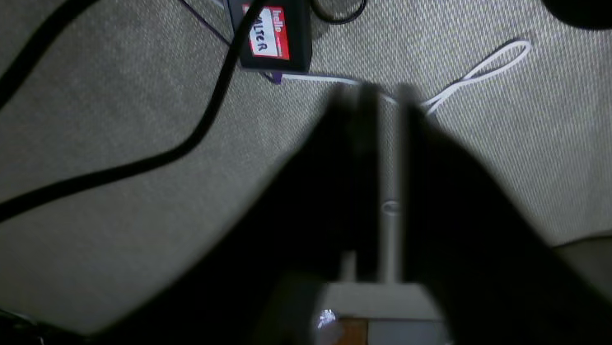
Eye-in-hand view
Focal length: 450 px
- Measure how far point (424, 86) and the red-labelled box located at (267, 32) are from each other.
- about 29.4 centimeters
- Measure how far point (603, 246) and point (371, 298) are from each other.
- about 72.0 centimeters
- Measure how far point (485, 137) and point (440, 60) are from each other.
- about 20.8 centimeters
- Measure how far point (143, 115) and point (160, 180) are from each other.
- about 19.9 centimeters
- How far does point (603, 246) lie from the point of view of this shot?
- about 101.9 centimeters
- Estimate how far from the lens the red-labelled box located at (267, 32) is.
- about 60.1 centimeters
